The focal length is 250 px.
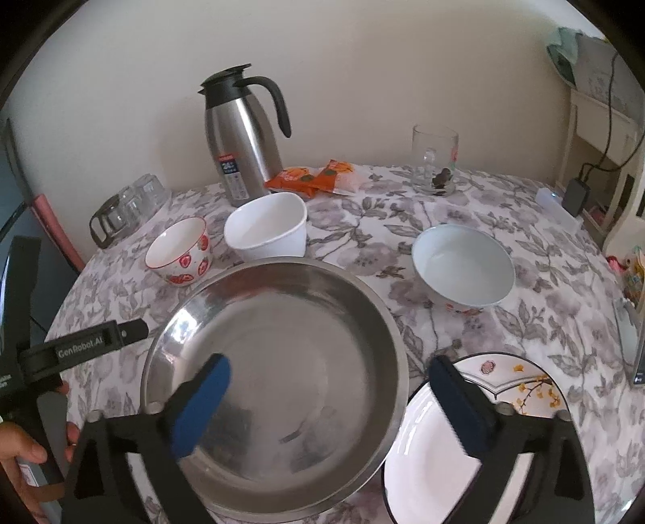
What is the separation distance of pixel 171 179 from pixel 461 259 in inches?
30.09

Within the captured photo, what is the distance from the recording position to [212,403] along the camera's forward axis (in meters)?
0.086

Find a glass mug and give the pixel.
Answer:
(436, 160)

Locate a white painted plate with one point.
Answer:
(524, 386)

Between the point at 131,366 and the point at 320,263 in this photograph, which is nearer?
the point at 320,263

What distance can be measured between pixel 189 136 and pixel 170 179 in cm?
16.6

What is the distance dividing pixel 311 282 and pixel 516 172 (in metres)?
0.592

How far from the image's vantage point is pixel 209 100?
0.305m

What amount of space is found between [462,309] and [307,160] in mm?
487

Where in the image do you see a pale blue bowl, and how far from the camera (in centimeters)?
[462,265], 25.3 centimeters

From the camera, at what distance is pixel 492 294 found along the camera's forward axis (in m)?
0.214

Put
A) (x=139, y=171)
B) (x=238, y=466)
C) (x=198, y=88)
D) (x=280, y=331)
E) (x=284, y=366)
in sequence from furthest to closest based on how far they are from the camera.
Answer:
1. (x=139, y=171)
2. (x=198, y=88)
3. (x=280, y=331)
4. (x=284, y=366)
5. (x=238, y=466)

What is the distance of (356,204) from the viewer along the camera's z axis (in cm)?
39.0

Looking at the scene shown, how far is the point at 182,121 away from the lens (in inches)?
18.08

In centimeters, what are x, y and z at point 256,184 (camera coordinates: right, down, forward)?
(-12.9, -18.4, 41.9)

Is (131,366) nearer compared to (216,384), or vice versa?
(216,384)

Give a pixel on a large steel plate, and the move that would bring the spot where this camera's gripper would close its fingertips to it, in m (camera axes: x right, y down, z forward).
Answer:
[281,342], offset (-0.043, 0.017, 0.094)

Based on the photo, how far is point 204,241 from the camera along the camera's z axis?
0.316 m

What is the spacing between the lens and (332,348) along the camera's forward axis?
21.2 centimetres

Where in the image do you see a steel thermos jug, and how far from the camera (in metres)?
(242, 137), 0.354 metres

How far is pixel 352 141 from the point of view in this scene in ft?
1.591

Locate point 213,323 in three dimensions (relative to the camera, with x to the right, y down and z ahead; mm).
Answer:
(-121, 41, 242)
